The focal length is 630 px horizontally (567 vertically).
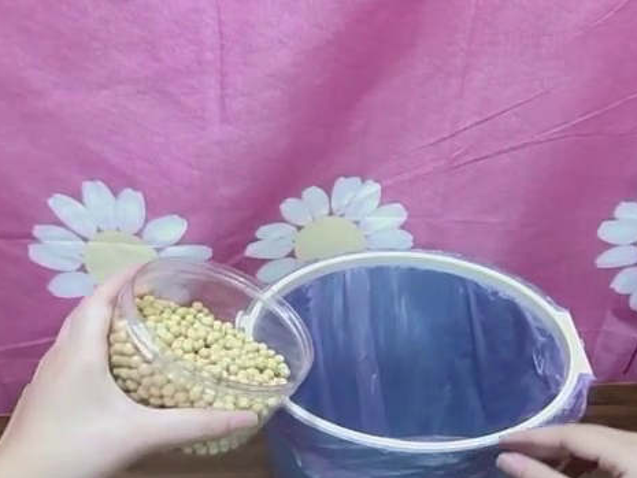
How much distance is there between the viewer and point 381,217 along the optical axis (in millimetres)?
698

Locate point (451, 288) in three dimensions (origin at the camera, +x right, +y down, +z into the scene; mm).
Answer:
(127, 53, 598)

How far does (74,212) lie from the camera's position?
0.64m

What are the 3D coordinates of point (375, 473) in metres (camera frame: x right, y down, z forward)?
(0.036, 0.166, 0.384)

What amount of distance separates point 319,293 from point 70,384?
0.992 feet

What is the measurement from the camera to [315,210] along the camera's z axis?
69.0 cm

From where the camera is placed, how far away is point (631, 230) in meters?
0.72

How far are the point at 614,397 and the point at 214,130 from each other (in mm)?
629

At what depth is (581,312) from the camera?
78.7 cm

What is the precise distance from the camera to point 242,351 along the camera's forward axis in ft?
1.30

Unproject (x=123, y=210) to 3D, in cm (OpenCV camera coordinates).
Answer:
(-19.0, -2.9, 63.2)

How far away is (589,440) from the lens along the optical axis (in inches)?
12.71

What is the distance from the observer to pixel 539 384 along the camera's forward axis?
49.3 centimetres

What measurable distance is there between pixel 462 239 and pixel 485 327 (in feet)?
0.48

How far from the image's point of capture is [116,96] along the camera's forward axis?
0.58m

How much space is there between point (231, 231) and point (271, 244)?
0.188ft
